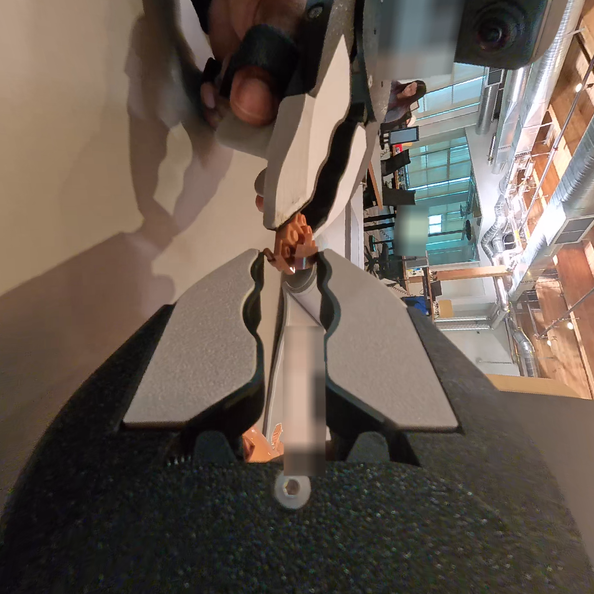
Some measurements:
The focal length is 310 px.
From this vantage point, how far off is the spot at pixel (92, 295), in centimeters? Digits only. 13.4
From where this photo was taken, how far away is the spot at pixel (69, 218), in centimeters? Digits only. 12.5
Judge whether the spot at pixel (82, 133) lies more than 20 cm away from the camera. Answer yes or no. no
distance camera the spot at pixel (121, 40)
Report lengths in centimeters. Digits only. 15.1
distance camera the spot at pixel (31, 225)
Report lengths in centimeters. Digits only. 11.3
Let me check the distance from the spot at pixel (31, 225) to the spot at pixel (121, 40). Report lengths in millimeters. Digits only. 115
